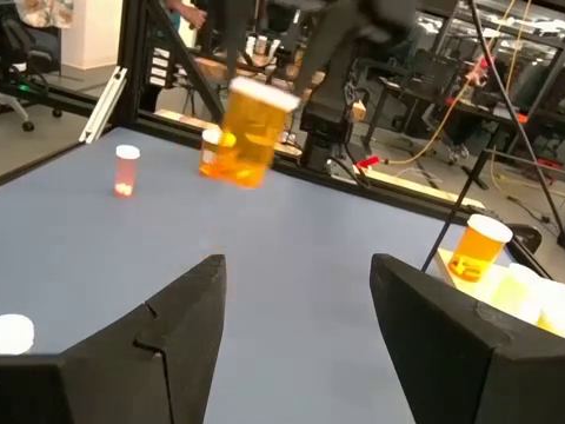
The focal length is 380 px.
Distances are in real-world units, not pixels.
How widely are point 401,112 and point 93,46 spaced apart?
3.038 m

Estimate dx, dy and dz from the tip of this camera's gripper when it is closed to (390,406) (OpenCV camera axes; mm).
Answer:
(79, 139, 200)

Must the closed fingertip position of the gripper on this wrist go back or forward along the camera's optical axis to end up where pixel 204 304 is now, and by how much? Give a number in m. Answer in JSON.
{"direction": "back", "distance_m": 0.032}

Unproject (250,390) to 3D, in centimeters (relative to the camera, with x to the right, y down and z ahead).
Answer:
(-2.4, 13.3, 28.7)

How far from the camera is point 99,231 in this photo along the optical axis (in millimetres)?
403

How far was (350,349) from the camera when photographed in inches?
13.98

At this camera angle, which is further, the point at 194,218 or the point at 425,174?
the point at 425,174

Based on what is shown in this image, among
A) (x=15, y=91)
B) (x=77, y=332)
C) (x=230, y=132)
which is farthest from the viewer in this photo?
(x=15, y=91)

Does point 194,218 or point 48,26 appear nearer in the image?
point 194,218

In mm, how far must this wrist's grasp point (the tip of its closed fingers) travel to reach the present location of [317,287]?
323

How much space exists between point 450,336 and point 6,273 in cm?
36.1

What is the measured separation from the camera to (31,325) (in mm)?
212

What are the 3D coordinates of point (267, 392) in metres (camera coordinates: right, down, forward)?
(-0.011, 0.136, 0.289)

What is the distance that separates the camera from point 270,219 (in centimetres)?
53.5

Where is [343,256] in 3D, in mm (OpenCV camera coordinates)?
(78, 57, 500)

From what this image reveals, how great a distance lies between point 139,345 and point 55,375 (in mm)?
27

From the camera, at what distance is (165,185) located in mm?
539

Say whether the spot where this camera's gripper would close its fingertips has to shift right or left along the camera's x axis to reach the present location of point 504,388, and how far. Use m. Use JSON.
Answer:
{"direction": "right", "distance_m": 0.026}

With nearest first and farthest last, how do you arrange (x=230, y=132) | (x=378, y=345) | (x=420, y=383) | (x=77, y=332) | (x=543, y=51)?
(x=420, y=383) < (x=230, y=132) < (x=77, y=332) < (x=378, y=345) < (x=543, y=51)

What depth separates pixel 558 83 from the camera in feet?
12.395

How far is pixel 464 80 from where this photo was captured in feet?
10.912

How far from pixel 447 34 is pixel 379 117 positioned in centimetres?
91.9

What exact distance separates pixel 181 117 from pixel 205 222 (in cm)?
39.8

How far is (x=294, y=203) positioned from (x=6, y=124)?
2739mm

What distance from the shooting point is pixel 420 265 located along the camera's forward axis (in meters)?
0.534

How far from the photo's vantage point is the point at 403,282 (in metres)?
0.089

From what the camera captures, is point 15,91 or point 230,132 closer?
point 230,132
